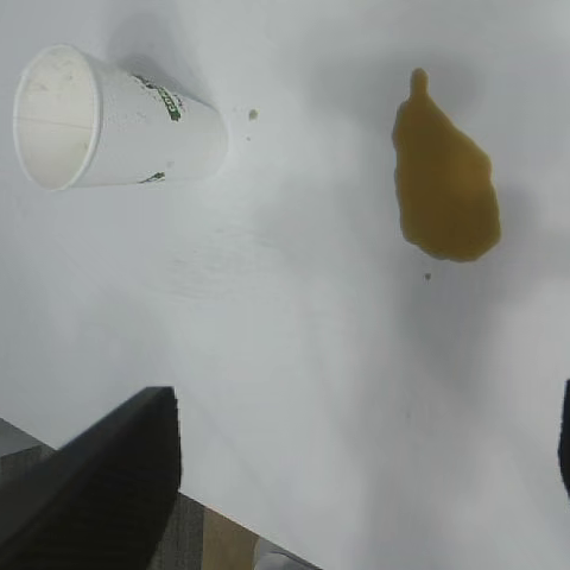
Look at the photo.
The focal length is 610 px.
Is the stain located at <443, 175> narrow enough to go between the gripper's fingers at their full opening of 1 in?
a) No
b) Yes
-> a)
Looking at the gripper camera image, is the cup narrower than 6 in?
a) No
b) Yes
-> b)
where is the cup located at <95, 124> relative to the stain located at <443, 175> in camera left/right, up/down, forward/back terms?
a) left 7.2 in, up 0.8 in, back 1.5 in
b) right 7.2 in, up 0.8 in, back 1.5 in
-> a)
